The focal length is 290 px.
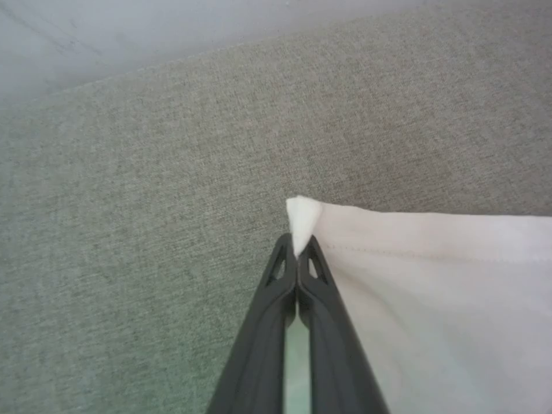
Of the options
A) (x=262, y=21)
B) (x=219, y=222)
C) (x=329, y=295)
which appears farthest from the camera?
(x=262, y=21)

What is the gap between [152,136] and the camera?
0.157 meters

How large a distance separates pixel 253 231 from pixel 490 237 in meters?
0.105

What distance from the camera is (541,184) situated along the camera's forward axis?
0.122 m

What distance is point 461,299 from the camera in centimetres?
10.8

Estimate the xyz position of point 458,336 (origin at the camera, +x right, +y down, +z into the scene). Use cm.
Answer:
(7.1, 5.1, 10.4)

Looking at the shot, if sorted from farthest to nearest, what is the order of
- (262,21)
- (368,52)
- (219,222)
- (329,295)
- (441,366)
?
(262,21)
(368,52)
(219,222)
(441,366)
(329,295)

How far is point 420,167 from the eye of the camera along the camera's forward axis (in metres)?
0.133

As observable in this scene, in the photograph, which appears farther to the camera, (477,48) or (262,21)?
(262,21)

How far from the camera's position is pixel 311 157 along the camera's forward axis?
0.141m

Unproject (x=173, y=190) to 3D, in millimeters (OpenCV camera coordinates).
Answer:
(-50, -8, 145)

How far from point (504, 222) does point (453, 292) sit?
0.041 m

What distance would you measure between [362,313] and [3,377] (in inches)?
6.05

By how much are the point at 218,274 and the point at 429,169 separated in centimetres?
11.0

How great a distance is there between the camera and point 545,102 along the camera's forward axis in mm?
137

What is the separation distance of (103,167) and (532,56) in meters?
0.253

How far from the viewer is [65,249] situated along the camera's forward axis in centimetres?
14.2

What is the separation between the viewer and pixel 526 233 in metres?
0.113

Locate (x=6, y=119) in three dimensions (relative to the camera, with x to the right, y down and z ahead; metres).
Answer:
(-0.157, -0.051, 0.174)

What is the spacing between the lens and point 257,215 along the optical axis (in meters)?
0.135

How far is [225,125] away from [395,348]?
131mm
